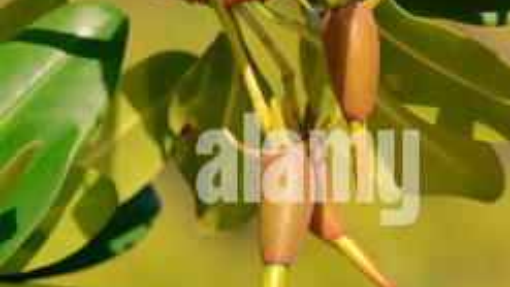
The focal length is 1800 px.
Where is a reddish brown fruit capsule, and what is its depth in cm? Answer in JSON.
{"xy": [283, 203], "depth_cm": 45.9}
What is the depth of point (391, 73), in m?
0.521
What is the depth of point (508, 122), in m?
0.499
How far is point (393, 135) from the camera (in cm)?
56.6
